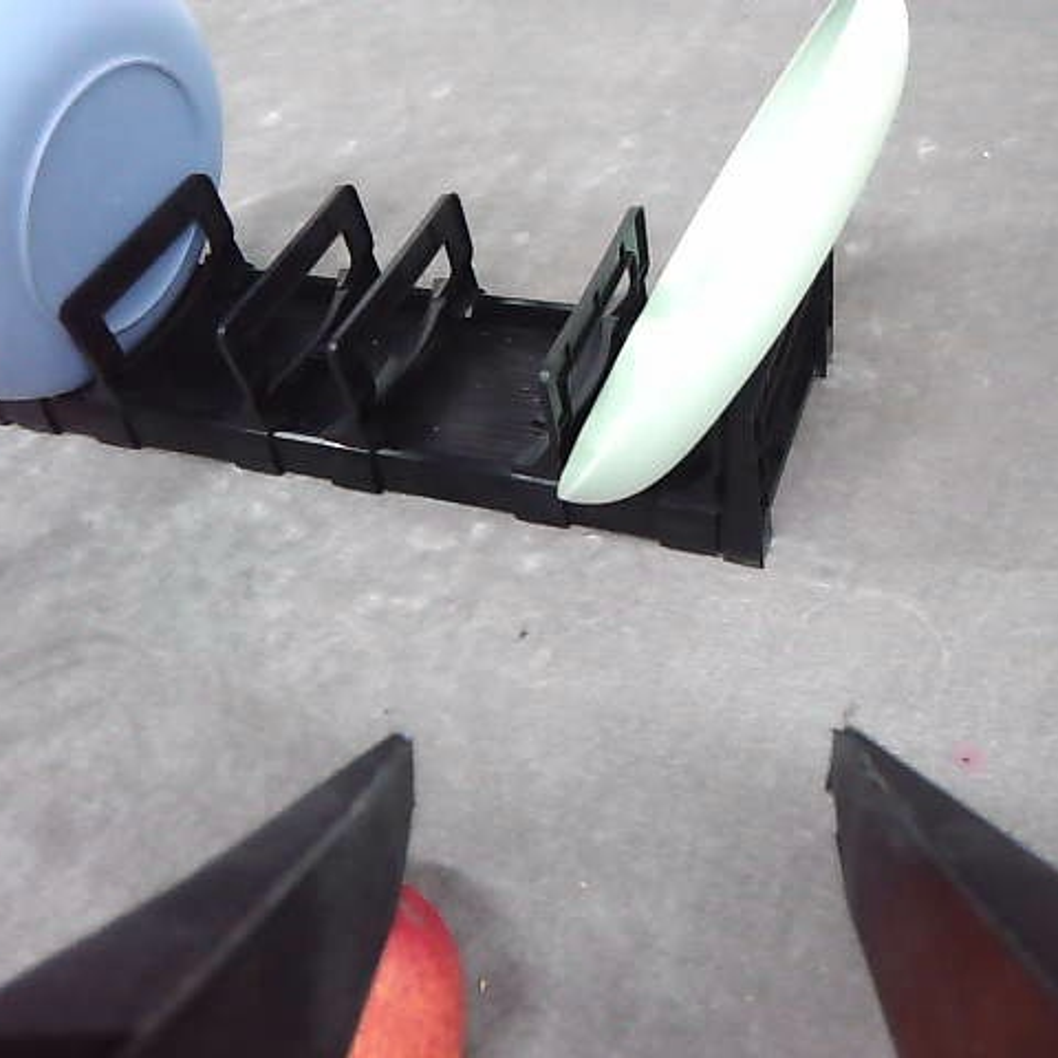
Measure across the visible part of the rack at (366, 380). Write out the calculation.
Actual size ≈ 12.4 cm
Opposite edges: (388, 489), (443, 197)
Apparent size = √((443 - 388)² + (489 - 197)²) = 297 px
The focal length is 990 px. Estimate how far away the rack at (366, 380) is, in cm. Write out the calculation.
Depth = focal length × actual size / apparent size = 990 × 12.4 / 297 = 41.3 cm
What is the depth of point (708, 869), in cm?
30.0
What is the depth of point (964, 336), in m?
0.43
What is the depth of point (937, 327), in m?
0.43
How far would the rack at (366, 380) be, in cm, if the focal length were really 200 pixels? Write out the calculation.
Depth = focal length × actual size / apparent size = 200 × 12.4 / 297 = 8.4 cm
